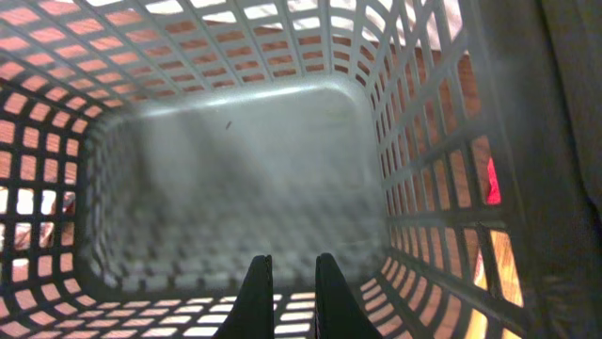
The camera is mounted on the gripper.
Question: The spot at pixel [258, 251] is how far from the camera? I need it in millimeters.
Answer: 332 mm

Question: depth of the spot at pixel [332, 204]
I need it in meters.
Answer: 0.327 m

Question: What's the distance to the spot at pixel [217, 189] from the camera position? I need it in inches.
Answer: 13.9 in

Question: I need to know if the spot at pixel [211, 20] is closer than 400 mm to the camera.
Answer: yes

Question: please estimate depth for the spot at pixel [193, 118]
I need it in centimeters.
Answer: 37.3 cm

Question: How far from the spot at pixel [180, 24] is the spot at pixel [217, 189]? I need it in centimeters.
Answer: 17.5 cm

